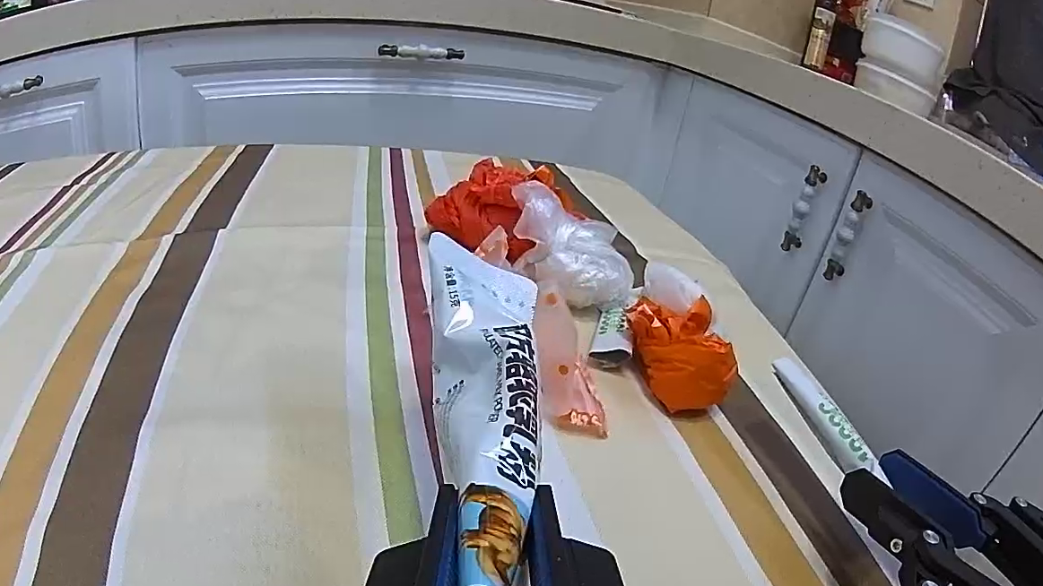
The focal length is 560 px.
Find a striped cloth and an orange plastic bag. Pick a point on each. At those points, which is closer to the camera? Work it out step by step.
Striped cloth: at (114, 405), depth ≈ 19.2 cm
Orange plastic bag: at (686, 365), depth ≈ 23.4 cm
Depths: 19.2 < 23.4
Closer: striped cloth
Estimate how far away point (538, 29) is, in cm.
68.3
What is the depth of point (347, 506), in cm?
17.9
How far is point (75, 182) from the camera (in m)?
0.377
